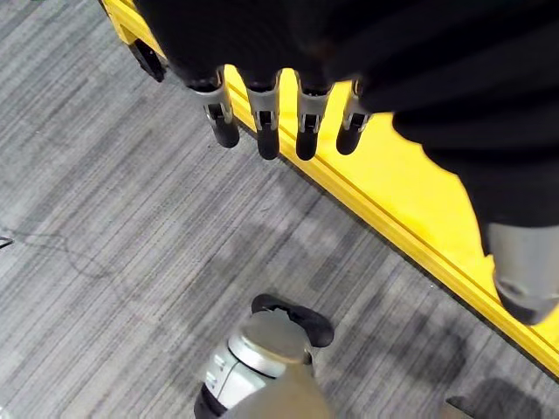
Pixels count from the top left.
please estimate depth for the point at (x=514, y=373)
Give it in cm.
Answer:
58.2 cm
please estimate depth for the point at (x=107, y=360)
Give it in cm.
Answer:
56.8 cm
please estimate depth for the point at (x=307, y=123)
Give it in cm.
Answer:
18.1 cm
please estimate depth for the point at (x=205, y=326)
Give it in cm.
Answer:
58.5 cm
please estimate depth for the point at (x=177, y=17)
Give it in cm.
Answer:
5.9 cm
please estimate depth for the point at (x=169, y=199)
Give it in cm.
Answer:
62.2 cm
